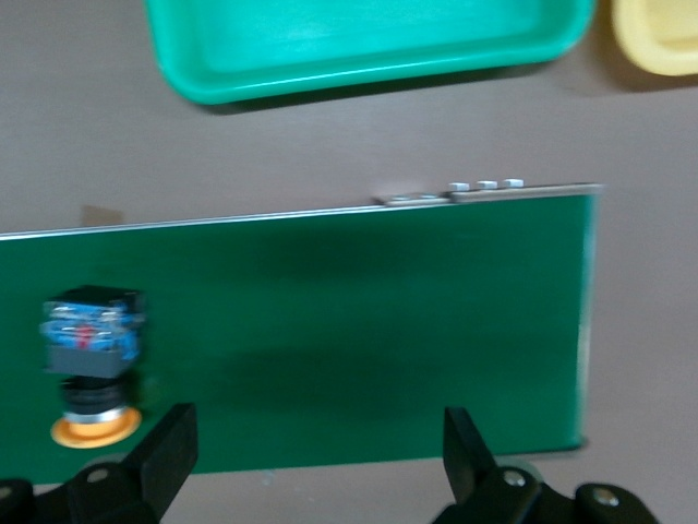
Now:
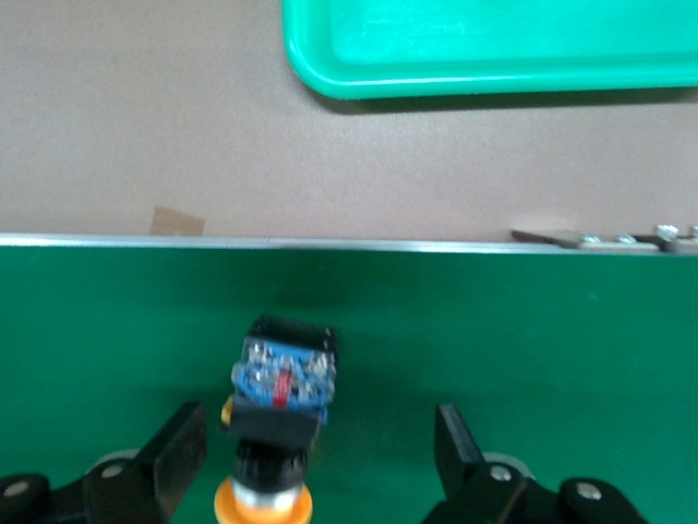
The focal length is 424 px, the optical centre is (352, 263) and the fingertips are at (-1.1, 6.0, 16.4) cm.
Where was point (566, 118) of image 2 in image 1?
[407, 100]
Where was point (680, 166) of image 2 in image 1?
[504, 130]
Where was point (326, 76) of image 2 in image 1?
[195, 87]
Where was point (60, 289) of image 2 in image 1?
out of view
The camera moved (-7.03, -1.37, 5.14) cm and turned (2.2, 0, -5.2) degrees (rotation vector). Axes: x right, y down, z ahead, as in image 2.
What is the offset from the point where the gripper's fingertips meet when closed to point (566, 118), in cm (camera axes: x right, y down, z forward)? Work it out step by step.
In image 1: (407, 100)
Lens distortion: small
Corrected for the turn = (407, 100) rotated by (-2.2, 0, 5.2) degrees = (420, 124)
Disparity in x = 420 - 566 = -146 px
Pixels from centre = 420 - 352 = 68 px
Depth = (focal length * move right - pixels from centre * move ahead) / disparity = (424 * (-7.03) - 68 * 5.14) / (-146) = (-2980.72 - 349.52) / (-146) = -3330.24 / (-146) = 22.8 cm
Right of the camera ≈ 11.7 cm
Down from the camera ≈ -7.9 cm
From the fingertips = (right, down, depth) - fingertips = (11.7, -7.9, 22.8) - (-1.1, 6.0, 16.4) = (12.8, -13.9, 6.4) cm
Would the fingertips close on that exact spot? no
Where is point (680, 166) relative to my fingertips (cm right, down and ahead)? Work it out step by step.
In image 1: (504, 130)
Lens distortion: small
Corrected for the turn = (504, 130) rotated by (-2.2, 0, 5.2) degrees = (513, 162)
Disparity in x = 513 - 680 = -167 px
Pixels from centre = 513 - 352 = 161 px
Depth = (focal length * move right - pixels from centre * move ahead) / disparity = (424 * (-7.03) - 161 * 5.14) / (-167) = (-2980.72 - 827.54) / (-167) = -3808.26 / (-167) = 22.8 cm
Right of the camera ≈ 17.9 cm
Down from the camera ≈ -5.3 cm
From the fingertips = (right, down, depth) - fingertips = (17.9, -5.3, 22.8) - (-1.1, 6.0, 16.4) = (19.0, -11.3, 6.4) cm
Would the fingertips close on that exact spot? no
